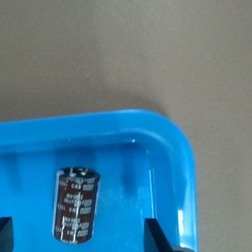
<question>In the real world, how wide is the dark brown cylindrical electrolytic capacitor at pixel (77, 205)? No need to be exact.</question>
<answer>1 in</answer>
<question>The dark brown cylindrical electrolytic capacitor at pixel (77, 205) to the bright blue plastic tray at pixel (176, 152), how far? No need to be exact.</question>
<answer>3 in</answer>
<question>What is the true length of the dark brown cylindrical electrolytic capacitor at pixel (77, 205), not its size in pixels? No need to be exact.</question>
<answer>2 in</answer>
